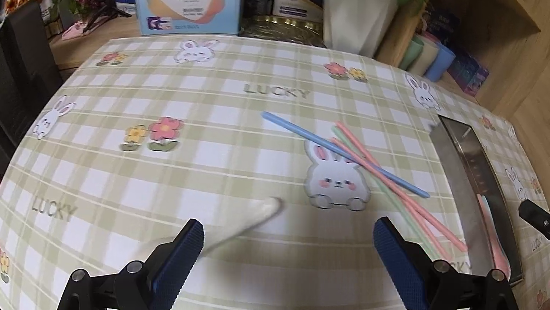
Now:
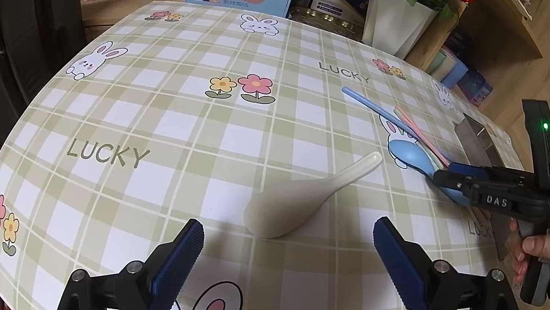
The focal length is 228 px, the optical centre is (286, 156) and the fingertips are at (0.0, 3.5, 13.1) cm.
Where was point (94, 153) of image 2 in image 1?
[46, 209]
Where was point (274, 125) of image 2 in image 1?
[169, 174]
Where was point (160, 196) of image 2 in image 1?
[80, 245]
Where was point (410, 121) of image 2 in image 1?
[355, 139]
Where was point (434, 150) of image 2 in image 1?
[380, 175]
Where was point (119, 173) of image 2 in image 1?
[59, 225]
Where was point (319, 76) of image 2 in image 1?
[238, 104]
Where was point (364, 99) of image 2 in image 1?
[287, 123]
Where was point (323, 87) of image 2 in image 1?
[239, 117]
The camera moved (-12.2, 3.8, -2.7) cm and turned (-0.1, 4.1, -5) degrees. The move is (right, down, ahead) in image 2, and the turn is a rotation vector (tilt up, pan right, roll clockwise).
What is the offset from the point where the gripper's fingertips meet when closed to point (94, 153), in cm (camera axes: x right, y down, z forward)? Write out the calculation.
In image 1: (46, 209)
Lens distortion: too large to triangulate
Depth by eye: about 15.0 cm
Right of the camera: about -17.2 cm
Down from the camera: about -0.2 cm
Offset = (right, down, depth) - fingertips = (-17.2, -0.2, 15.0) - (0.0, 3.5, 13.1) = (-17.2, -3.7, 1.9) cm
Between the fingers? no
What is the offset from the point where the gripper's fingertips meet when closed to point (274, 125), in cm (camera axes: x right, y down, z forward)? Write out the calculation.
In image 1: (169, 174)
Lens distortion: too large to triangulate
Depth by eye: about 22.7 cm
Right of the camera = (x - centre x) * depth / focal length = (274 - 286) * 22.7 / 228 = -1.2 cm
Down from the camera = (y - centre y) * depth / focal length = (125 - 156) * 22.7 / 228 = -3.1 cm
Offset = (right, down, depth) - fingertips = (-1.2, -3.1, 22.7) - (0.0, 3.5, 13.1) = (-1.2, -6.6, 9.6) cm
Between the fingers? no
